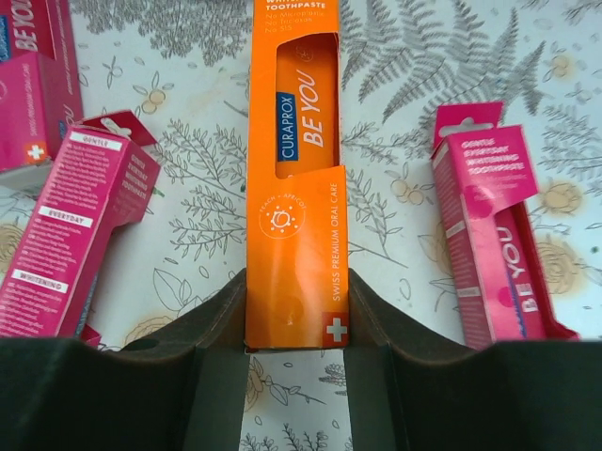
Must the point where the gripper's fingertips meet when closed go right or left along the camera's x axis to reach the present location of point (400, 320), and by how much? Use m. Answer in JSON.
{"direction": "right", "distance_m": 0.026}

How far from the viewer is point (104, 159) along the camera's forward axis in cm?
16.9

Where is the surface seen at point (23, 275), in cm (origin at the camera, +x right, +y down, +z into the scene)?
(-12.2, 2.0, 16.0)

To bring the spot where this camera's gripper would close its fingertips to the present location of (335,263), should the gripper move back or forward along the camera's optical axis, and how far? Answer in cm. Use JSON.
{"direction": "back", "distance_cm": 2.6}

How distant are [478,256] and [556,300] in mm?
67

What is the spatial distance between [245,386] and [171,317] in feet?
0.301

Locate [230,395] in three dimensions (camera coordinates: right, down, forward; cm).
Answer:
(-1.7, 4.1, 9.1)

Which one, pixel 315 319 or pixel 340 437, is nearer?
pixel 315 319

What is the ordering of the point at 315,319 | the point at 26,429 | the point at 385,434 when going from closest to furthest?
the point at 26,429
the point at 385,434
the point at 315,319

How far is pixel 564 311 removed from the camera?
18.5 centimetres

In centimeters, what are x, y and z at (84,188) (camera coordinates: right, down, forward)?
(-9.9, -1.9, 16.7)

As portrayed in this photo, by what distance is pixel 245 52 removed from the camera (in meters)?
0.221

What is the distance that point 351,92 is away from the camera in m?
0.214

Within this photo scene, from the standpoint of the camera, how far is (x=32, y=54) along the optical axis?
0.185m

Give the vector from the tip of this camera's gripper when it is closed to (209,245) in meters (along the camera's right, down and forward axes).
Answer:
(-0.048, -0.011, 0.048)

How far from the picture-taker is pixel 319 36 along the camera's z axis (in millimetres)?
152

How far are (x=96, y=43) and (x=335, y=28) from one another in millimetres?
162

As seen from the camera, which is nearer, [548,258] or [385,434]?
[385,434]

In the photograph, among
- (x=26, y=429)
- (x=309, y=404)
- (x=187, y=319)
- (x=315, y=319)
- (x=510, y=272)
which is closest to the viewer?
(x=26, y=429)

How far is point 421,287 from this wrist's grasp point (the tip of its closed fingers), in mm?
76

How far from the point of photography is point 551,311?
0.164 m

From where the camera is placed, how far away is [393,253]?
194 millimetres

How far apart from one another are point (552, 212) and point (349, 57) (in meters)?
0.143

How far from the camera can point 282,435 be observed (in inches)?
6.97

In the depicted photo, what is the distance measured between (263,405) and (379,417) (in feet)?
0.404

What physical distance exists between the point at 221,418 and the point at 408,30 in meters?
0.230

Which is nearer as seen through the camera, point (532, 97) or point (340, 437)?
point (340, 437)
